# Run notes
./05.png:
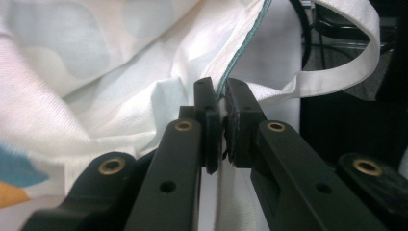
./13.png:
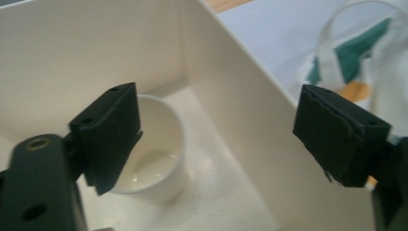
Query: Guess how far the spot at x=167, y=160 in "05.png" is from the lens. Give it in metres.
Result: 0.061
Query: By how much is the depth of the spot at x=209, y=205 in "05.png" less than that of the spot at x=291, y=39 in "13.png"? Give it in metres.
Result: 0.166
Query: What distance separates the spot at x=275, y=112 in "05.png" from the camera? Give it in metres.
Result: 0.229
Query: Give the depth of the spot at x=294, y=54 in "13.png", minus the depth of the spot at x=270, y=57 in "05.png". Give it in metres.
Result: 0.057
